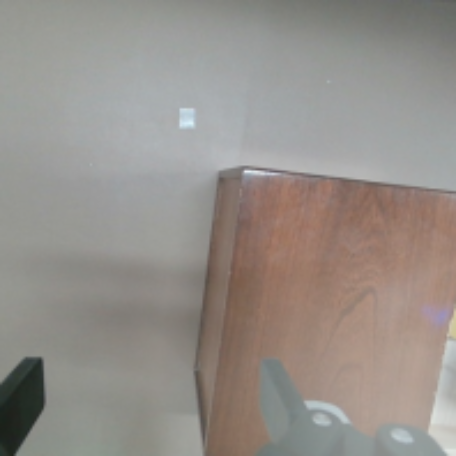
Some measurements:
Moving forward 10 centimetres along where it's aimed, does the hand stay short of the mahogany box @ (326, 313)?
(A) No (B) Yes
B
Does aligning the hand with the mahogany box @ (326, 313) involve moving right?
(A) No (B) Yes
B
